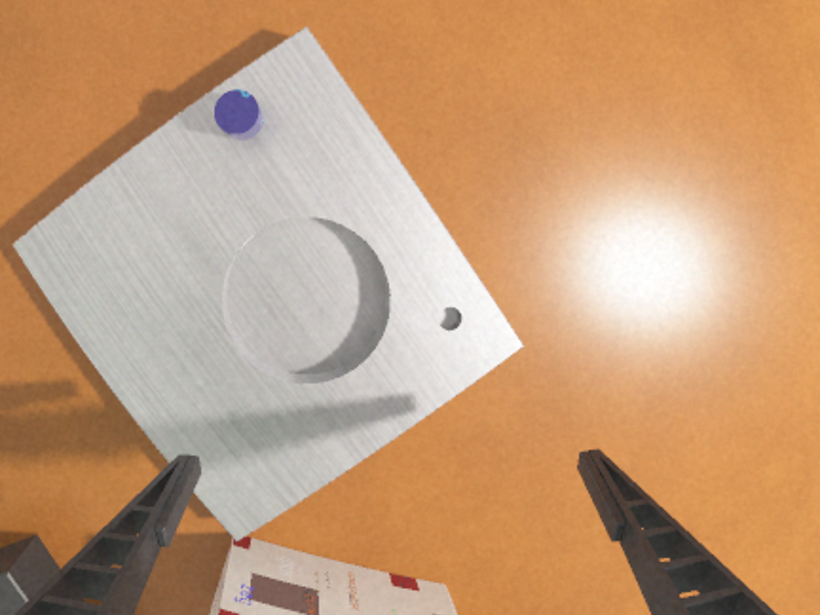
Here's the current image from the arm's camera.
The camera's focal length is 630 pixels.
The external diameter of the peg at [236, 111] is 0.011 m.
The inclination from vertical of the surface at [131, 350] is 90 degrees.
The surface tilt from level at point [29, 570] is 90 degrees.
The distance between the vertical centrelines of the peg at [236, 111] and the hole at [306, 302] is 0.052 m.
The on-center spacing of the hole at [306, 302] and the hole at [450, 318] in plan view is 0.040 m.
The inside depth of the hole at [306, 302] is 0.010 m.
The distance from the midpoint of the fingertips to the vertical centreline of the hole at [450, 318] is 0.034 m.
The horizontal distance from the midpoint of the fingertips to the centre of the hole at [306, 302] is 0.036 m.
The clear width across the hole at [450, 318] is 0.007 m.
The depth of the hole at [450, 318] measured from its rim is 0.005 m.
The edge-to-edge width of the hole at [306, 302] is 0.046 m.
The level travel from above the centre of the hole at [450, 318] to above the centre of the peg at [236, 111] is 0.079 m.
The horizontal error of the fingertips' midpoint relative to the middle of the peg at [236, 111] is 0.088 m.
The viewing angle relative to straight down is 13 degrees.
